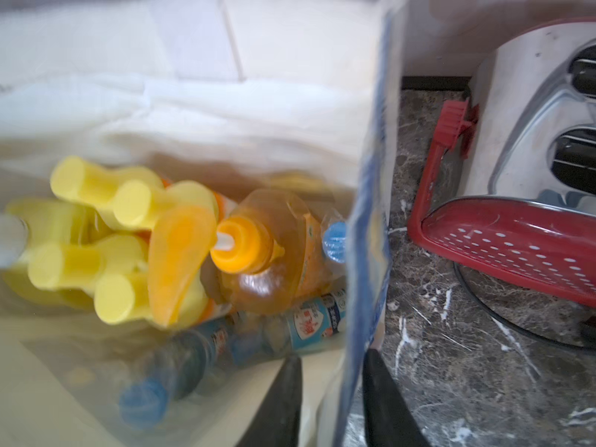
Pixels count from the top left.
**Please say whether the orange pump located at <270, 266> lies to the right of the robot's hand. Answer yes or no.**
No.

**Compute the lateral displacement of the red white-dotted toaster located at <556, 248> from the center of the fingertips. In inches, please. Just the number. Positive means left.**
-6.2

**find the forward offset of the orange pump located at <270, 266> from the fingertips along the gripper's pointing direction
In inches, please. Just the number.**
3.4

